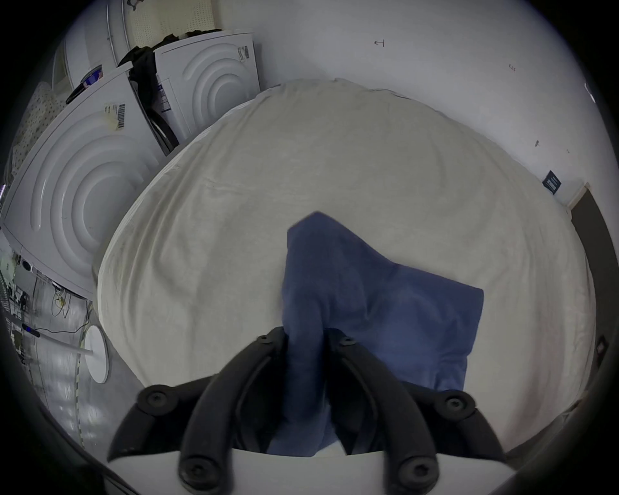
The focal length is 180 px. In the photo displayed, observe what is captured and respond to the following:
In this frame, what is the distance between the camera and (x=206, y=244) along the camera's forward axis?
0.269 meters

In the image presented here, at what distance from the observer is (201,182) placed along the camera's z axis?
345 mm

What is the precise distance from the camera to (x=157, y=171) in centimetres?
39.8

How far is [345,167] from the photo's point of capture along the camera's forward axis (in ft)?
1.100

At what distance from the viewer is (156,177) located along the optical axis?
1.263ft

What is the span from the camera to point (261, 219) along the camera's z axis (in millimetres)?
285

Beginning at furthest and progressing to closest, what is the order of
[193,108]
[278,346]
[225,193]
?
[193,108]
[225,193]
[278,346]

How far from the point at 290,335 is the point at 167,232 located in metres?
0.338

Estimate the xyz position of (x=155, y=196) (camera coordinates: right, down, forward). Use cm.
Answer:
(-39.1, -13.3, 34.6)

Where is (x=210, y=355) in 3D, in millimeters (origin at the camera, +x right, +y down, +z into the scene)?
(-130, 141, 192)

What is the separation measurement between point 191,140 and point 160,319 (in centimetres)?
55.7

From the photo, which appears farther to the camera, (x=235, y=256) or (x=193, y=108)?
(x=193, y=108)

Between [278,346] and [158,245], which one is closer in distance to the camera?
[278,346]

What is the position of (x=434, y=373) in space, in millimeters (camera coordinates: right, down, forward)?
(141, 142, 143)

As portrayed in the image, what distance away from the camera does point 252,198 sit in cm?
30.8

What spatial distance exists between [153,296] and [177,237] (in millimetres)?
115

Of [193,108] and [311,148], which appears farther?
[193,108]

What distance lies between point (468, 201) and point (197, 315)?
528 millimetres

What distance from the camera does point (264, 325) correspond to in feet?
0.677

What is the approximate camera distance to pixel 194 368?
0.592ft

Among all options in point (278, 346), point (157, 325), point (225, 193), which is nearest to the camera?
point (278, 346)

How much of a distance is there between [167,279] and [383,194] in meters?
0.401

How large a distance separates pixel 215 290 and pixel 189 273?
0.061 m
